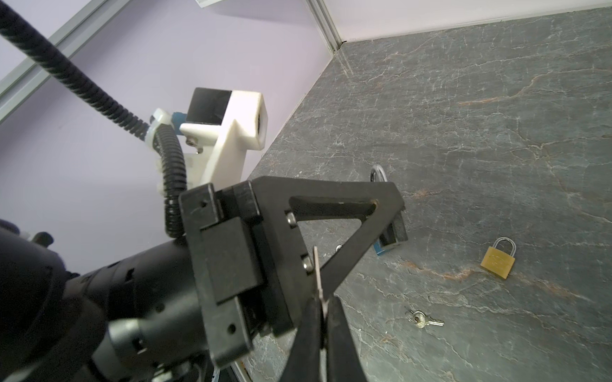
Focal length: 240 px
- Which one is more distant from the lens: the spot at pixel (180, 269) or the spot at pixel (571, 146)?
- My answer is the spot at pixel (571, 146).
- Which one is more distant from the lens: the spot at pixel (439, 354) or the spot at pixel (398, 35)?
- My answer is the spot at pixel (398, 35).
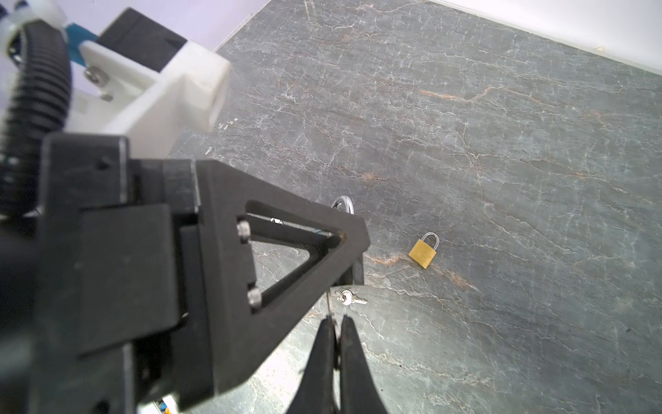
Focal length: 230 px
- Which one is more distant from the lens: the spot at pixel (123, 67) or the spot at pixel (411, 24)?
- My answer is the spot at pixel (411, 24).
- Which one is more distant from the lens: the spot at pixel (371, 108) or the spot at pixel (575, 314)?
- My answer is the spot at pixel (371, 108).
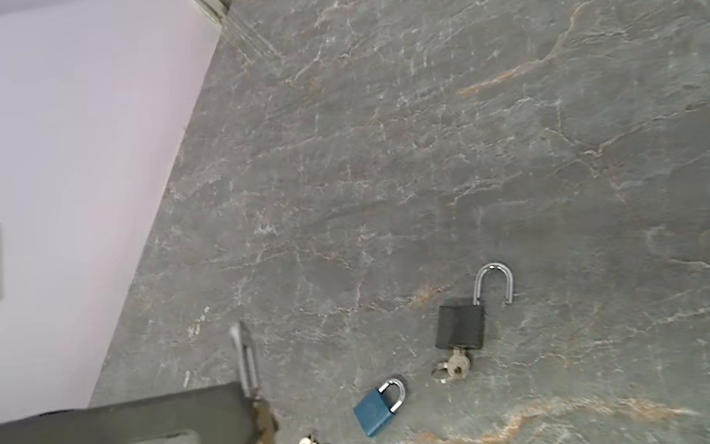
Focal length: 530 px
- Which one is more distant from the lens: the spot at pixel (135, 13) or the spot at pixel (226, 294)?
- My answer is the spot at pixel (135, 13).
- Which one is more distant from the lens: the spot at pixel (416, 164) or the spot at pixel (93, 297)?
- My answer is the spot at pixel (93, 297).
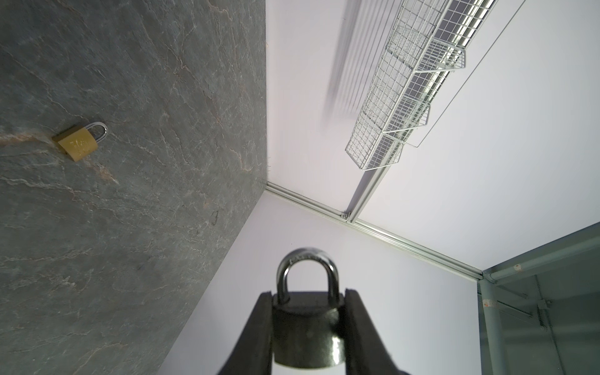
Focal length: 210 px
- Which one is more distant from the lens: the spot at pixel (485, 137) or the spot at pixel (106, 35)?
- My answer is the spot at pixel (485, 137).
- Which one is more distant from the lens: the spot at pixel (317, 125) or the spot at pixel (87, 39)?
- My answer is the spot at pixel (317, 125).
